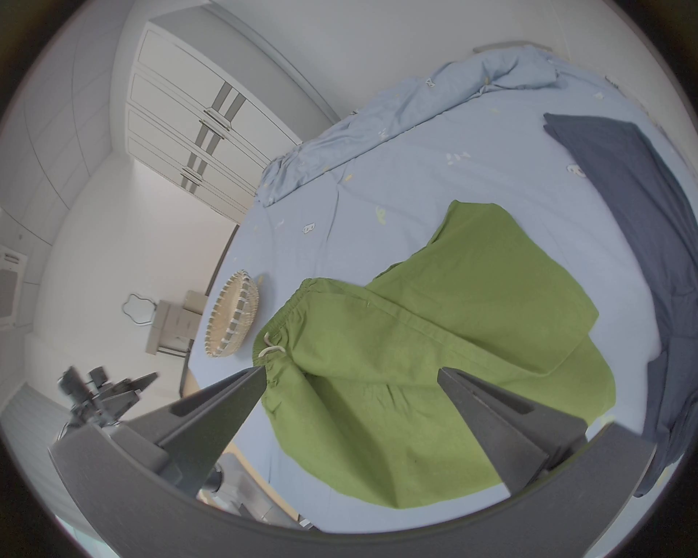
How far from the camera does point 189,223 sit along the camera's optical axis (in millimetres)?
2497

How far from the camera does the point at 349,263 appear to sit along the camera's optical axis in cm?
35.8

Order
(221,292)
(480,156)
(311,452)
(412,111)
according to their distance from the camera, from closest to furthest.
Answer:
(311,452) → (480,156) → (412,111) → (221,292)

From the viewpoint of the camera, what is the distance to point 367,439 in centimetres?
19.7

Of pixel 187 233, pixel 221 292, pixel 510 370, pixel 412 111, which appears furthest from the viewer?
pixel 187 233

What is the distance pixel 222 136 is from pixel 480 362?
69.47 inches

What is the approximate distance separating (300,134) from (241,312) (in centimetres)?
120.1

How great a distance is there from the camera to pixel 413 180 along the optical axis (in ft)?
1.138

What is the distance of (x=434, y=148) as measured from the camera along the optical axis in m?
0.350

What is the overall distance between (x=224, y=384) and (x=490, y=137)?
0.514 metres

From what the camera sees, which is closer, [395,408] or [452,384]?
[452,384]

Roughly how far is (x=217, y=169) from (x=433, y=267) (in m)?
1.927

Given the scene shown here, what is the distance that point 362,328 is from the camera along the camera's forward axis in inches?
9.52

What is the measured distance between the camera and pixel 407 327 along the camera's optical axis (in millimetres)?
215

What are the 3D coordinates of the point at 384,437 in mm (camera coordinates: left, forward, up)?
(-44, 188, -193)

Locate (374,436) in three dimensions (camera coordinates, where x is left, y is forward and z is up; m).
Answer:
(-0.033, 0.194, -0.197)

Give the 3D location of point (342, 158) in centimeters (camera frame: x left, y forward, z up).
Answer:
(2.1, 58.3, 41.6)

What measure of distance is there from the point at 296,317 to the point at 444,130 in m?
0.547

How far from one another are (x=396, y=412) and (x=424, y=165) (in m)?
0.437

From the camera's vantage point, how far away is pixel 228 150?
113.4cm

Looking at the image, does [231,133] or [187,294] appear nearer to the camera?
[231,133]

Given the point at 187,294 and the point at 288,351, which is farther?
the point at 187,294

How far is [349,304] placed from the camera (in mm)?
268
